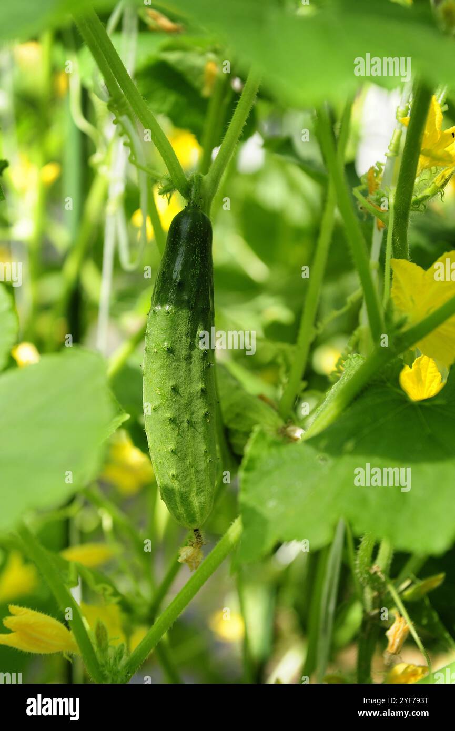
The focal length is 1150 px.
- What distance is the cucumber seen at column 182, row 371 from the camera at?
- 42.9cm
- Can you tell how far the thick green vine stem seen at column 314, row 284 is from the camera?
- 51.2cm
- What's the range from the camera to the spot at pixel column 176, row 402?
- 42.8cm
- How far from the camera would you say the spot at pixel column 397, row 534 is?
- 36.7cm
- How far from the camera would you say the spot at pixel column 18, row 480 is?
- 34.3cm
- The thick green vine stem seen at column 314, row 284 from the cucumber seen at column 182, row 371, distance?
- 10.7cm
